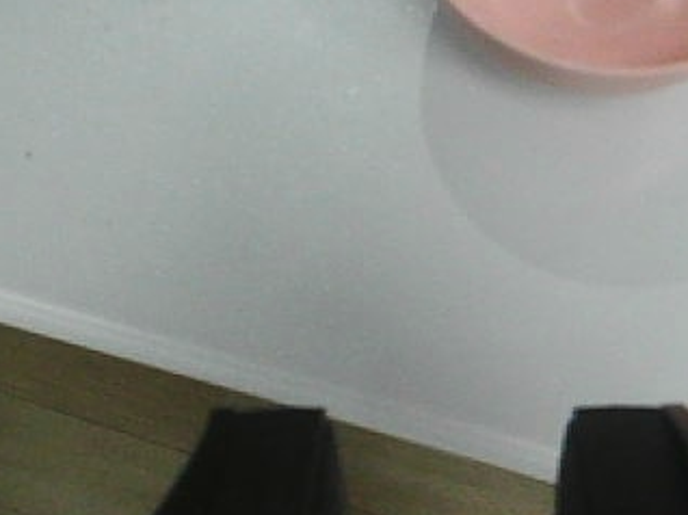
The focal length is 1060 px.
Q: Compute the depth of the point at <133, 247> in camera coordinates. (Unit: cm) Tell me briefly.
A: The point at <133, 247> appears at a camera distance of 35.4 cm.
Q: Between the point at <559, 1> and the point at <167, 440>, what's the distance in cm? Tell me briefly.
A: Straight-line distance, the point at <559, 1> to the point at <167, 440>: 85.3 cm.
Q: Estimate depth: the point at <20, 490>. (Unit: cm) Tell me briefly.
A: The point at <20, 490> is at a depth of 112.3 cm.
